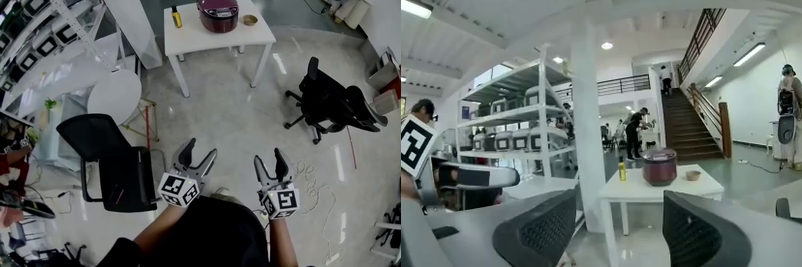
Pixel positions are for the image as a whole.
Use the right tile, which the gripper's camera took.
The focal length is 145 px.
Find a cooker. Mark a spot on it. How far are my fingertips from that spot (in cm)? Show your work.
Where the fingertips would meet: at (606, 190), depth ≈ 10.7 cm
Cooker: at (660, 166), depth ≈ 87.4 cm
Ahead = object depth - fingertip depth = 87.4 - 10.7 = 76.7 cm
Right of the fingertips ≈ 28.4 cm
Down from the fingertips ≈ 23.2 cm
Distance = √(ahead² + right² + down²) = √(76.7² + 28.4² + 23.2²) = 85.0 cm
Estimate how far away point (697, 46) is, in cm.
410.3
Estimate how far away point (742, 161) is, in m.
2.366
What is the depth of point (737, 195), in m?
1.365
